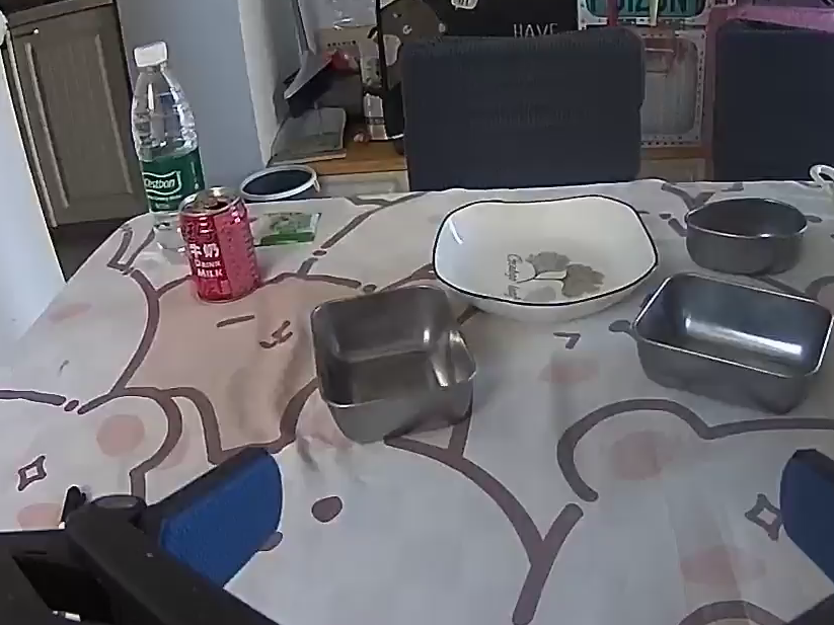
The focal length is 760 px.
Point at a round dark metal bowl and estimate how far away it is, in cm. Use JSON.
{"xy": [743, 235], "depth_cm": 73.1}
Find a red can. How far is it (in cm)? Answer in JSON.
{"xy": [218, 244], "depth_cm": 65.7}
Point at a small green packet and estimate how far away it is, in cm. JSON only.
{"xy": [284, 227], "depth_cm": 81.3}
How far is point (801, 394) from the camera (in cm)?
52.1
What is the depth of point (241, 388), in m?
0.57
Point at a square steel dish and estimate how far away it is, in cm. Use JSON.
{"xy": [390, 360], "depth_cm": 59.5}
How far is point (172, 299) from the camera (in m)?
0.69
